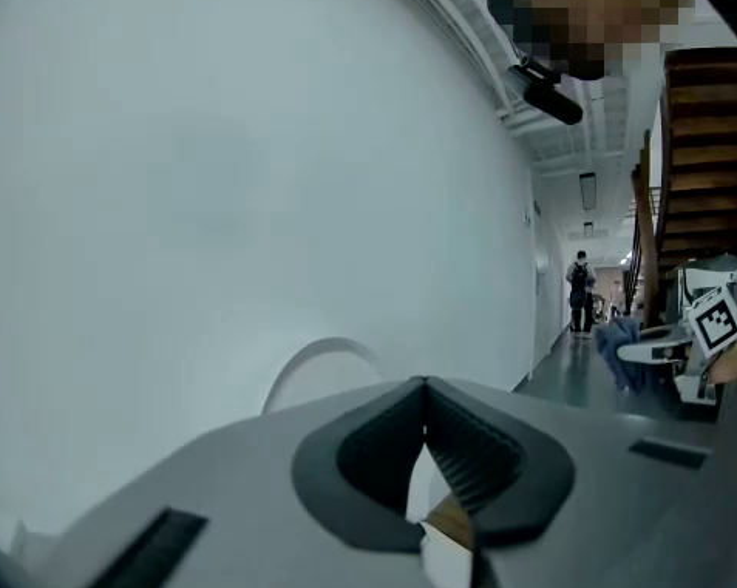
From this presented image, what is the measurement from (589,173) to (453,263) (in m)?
2.664

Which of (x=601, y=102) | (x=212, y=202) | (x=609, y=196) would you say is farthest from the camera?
(x=609, y=196)

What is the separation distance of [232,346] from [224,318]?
0.165 ft

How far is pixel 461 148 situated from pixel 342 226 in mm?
798

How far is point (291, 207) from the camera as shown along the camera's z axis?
1.537 ft

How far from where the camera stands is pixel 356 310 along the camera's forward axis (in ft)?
1.906

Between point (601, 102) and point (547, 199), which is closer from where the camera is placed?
point (601, 102)

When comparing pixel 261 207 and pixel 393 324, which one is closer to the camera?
pixel 261 207

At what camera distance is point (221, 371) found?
391mm

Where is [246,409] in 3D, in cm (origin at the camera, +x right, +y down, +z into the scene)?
(-23.0, 21.5, 41.1)

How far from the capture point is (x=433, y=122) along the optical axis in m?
0.767

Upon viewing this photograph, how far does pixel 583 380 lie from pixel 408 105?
104.34 inches

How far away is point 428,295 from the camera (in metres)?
0.769

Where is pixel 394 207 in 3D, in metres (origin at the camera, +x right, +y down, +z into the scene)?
(0.072, -0.254, 0.654)

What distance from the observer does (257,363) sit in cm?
43.2

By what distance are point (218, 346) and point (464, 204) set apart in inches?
39.16

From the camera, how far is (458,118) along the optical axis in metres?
0.896

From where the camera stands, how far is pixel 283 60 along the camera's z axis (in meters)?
0.400

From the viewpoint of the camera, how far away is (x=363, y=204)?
1.916 ft

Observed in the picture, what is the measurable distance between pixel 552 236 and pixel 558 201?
66.9 centimetres

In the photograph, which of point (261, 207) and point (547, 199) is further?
point (547, 199)

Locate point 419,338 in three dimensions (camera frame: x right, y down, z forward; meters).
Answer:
(0.161, 0.148, 0.745)

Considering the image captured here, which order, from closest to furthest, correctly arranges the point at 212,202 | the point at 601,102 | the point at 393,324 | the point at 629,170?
the point at 212,202 < the point at 393,324 < the point at 601,102 < the point at 629,170
